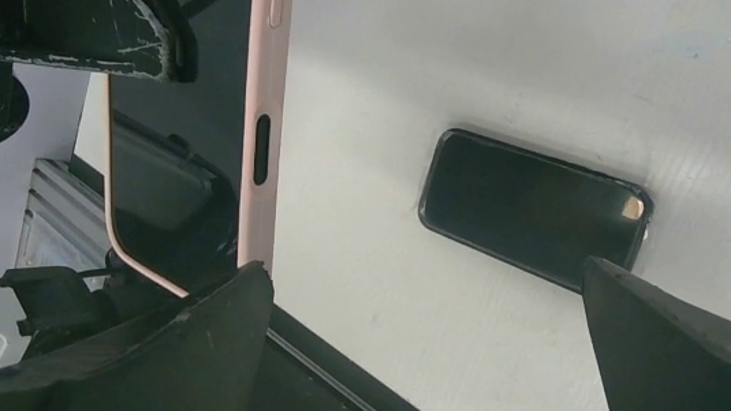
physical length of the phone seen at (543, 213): 152 millimeters.
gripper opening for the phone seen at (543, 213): 75 millimeters.
